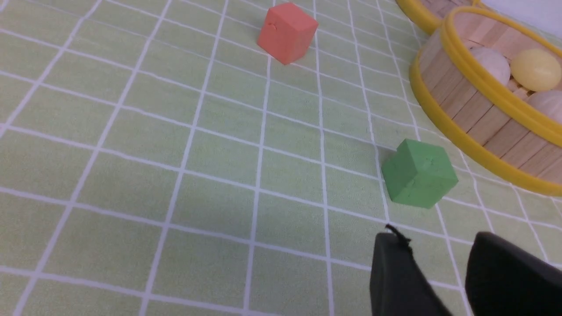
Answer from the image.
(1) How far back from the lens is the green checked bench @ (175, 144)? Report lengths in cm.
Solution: Looks like 25.1cm.
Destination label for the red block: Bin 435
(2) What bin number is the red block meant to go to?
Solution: The red block should go to bin 435.
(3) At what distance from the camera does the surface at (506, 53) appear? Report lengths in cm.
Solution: Its depth is about 49.3cm.
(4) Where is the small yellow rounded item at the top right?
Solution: In the yellow-rimmed container
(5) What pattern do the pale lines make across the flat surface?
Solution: Grid
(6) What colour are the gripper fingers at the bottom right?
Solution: Black
